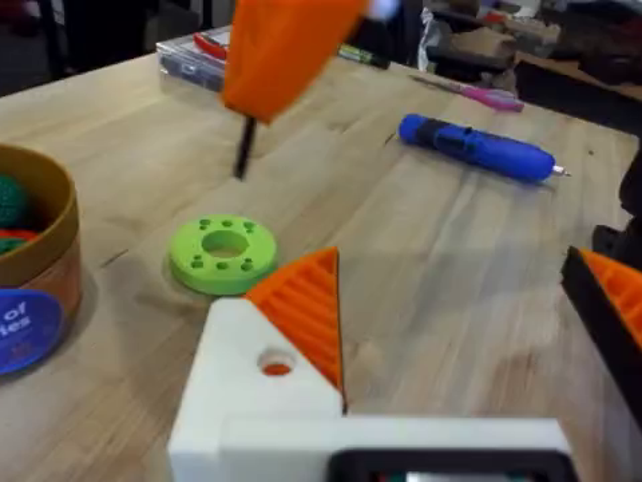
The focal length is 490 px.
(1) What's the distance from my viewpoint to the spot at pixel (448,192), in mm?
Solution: 575 mm.
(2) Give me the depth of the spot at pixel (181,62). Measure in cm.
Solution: 71.5 cm.
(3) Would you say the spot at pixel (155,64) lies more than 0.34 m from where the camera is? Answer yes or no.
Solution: Yes.
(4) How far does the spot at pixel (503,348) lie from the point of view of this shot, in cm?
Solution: 38.4 cm.
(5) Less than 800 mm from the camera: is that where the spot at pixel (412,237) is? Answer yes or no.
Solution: Yes.
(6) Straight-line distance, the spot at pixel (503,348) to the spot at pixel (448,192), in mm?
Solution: 239 mm.
